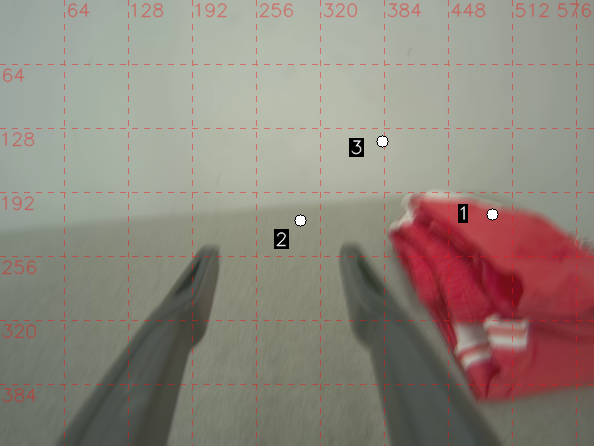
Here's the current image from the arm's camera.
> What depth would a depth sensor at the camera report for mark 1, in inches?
approximately 10.7 in
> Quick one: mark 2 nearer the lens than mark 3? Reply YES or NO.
YES
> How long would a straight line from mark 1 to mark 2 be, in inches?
approximately 9.0 in
